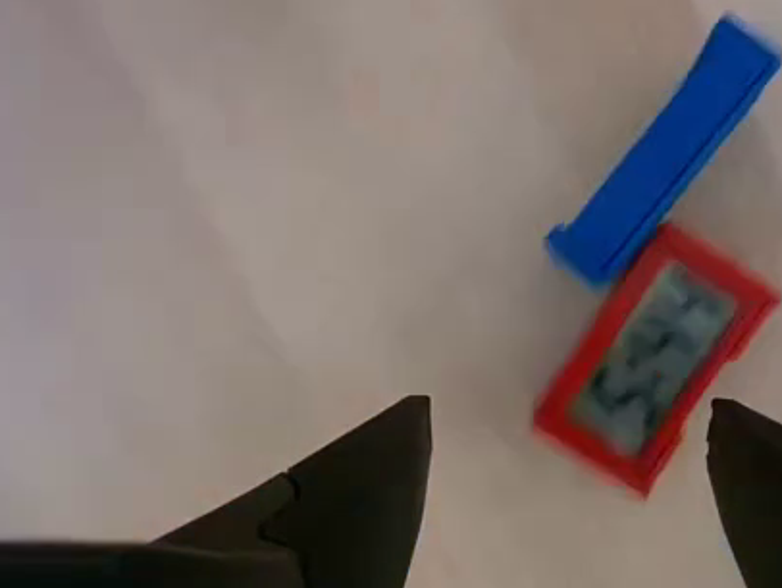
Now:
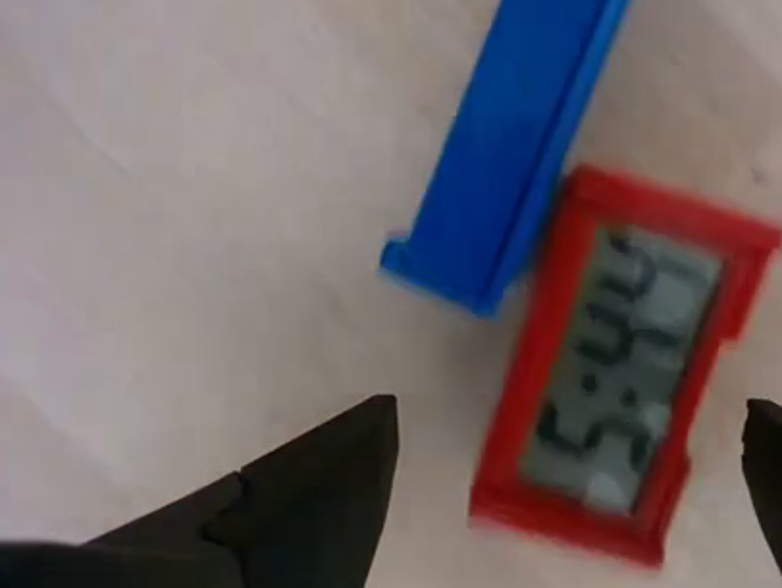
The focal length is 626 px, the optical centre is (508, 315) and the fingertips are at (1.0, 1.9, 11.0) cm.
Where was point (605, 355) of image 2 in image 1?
[648, 346]
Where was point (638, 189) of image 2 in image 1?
[698, 247]
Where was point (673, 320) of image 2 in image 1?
[700, 328]
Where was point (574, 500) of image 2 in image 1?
[601, 439]
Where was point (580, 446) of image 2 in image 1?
[613, 403]
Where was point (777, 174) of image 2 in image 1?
out of view
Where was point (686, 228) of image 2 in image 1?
[721, 280]
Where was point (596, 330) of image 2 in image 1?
[647, 328]
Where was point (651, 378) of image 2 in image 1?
[673, 370]
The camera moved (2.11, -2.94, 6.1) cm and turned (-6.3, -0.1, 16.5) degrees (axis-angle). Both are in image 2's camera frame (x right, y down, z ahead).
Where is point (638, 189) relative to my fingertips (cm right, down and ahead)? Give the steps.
Same point in image 1: (698, 247)
Lens distortion: small
Corrected for the turn = (698, 247) rotated by (6.3, 0.1, -16.5) degrees = (666, 124)
Parallax in y = 124 - 189 = -65 px
Pixels from centre = 124 - 315 = -191 px
Depth = (focal length × move down - pixels from centre × move ahead) / parallax = (626 × (-2.94) - (-191) × 6.1) / (-65) = (-1840.44 - (-1165.1)) / (-65) = -675.34 / (-65) = 10.4 cm
Right of the camera = (x - centre x) × depth / focal length = (638 - 508) × 10.4 / 626 = 2.2 cm
Down from the camera = (y - centre y) × depth / focal length = (189 - 315) × 10.4 / 626 = -2.1 cm
Offset = (right, down, depth) - fingertips = (2.2, -2.1, 10.4) - (1.0, 1.9, 11.0) = (1.2, -4.0, -0.6) cm
Between the fingers? no
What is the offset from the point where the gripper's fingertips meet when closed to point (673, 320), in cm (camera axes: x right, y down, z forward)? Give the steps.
Same point in image 1: (700, 328)
Lens distortion: small
Corrected for the turn = (700, 328) rotated by (6.3, 0.1, -16.5) degrees = (689, 204)
Parallax in y = 204 - 320 = -116 px
Pixels from centre = 204 - 315 = -111 px
Depth = (focal length × move down - pixels from centre × move ahead) / parallax = (626 × (-2.94) - (-111) × 6.1) / (-116) = (-1840.44 - (-677.1)) / (-116) = -1163.34 / (-116) = 10.0 cm
Right of the camera = (x - centre x) × depth / focal length = (673 - 508) × 10.0 / 626 = 2.6 cm
Down from the camera = (y - centre y) × depth / focal length = (320 - 315) × 10.0 / 626 = 0.1 cm
Offset = (right, down, depth) - fingertips = (2.6, 0.1, 10.0) - (1.0, 1.9, 11.0) = (1.6, -1.8, -1.0) cm
Between the fingers? no
